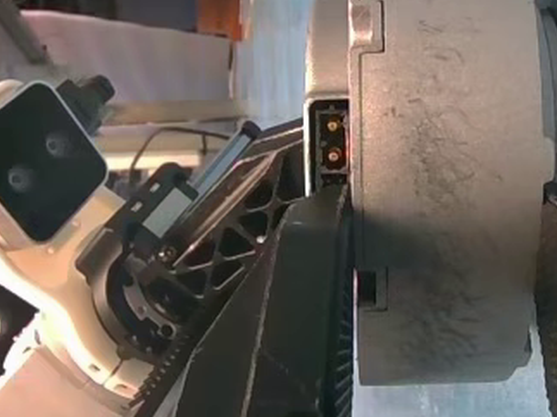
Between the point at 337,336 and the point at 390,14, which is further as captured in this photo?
the point at 390,14

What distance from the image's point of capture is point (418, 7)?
0.297ft

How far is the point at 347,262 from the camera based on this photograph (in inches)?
3.09

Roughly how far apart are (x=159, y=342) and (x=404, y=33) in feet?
0.528

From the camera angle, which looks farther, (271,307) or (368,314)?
(368,314)

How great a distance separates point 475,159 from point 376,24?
0.075ft

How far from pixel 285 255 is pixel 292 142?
0.321 feet

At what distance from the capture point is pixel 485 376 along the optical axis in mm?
101

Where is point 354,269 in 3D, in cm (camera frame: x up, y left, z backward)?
(-0.8, -1.0, -8.8)

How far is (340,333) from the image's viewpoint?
0.231ft

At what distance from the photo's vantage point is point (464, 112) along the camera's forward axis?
0.086 metres

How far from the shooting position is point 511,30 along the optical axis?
3.44 inches

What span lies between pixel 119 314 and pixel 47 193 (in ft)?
0.145

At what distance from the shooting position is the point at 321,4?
4.23 inches

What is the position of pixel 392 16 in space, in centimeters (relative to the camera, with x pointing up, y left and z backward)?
(2.6, -1.6, -9.0)

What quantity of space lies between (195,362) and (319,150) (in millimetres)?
43

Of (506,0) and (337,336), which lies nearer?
(337,336)

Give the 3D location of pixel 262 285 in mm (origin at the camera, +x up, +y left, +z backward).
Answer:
(-8, 1, -75)

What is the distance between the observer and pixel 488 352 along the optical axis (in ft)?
0.320

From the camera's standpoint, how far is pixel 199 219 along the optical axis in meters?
0.204

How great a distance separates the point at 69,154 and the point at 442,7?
0.166m
